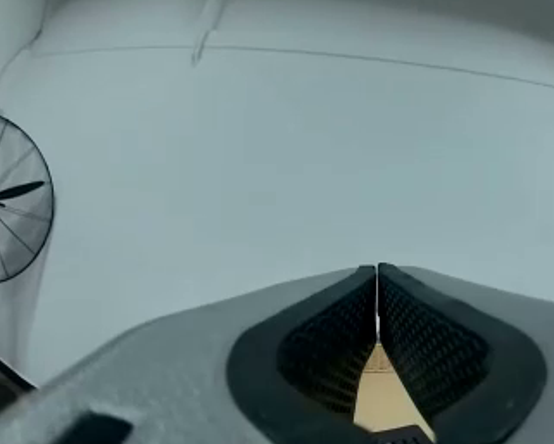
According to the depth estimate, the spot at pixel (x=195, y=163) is 122 cm from the camera.
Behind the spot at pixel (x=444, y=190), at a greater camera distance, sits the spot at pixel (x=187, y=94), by 25 cm.
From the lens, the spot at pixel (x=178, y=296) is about 117 cm away.
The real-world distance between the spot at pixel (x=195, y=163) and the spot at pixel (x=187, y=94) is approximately 39 cm.
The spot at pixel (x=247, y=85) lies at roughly 123 cm from the camera.
